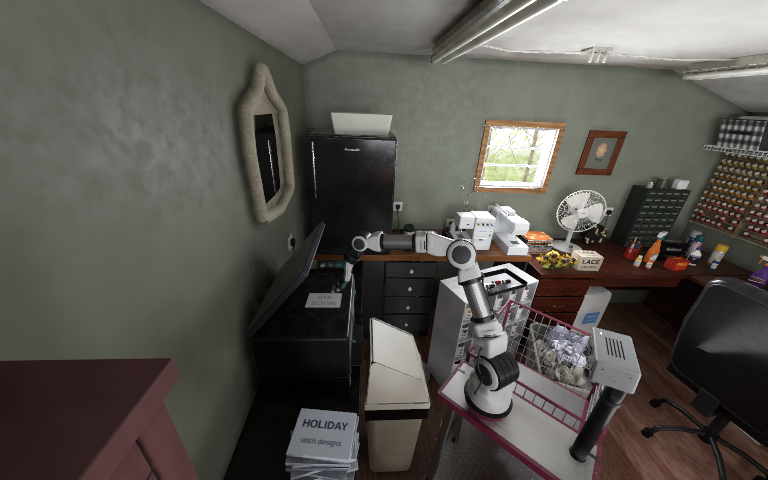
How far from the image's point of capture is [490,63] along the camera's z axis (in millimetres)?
2035

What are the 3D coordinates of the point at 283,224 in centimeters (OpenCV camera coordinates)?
(-56.2, -8.7, 156.2)

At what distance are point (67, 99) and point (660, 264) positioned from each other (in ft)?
11.032

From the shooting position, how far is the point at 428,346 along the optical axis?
2.423 meters

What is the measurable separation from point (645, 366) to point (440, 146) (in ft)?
8.189

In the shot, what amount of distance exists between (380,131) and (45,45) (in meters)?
1.501

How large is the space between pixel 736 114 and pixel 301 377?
3775 mm

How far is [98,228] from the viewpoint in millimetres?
478

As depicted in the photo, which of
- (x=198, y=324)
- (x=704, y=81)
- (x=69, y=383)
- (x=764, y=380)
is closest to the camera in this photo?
(x=69, y=383)

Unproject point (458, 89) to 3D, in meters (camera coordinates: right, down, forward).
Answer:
(0.559, -1.129, 2.096)

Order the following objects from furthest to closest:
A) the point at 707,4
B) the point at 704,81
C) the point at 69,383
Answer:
the point at 704,81, the point at 707,4, the point at 69,383

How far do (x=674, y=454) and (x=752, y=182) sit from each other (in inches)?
85.17

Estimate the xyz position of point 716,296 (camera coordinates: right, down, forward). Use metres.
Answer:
(1.613, 0.274, 1.356)

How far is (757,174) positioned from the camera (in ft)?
7.169

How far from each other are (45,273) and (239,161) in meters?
0.694

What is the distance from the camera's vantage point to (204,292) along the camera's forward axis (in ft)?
2.616

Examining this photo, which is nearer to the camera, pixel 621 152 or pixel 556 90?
pixel 556 90

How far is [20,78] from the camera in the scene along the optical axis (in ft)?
1.206

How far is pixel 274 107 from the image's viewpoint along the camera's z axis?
134.6cm

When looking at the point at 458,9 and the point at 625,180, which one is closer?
the point at 458,9

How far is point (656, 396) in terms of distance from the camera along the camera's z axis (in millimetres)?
2079

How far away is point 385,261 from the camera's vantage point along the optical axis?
2171 mm

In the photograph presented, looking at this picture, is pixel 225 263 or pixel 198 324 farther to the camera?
pixel 225 263
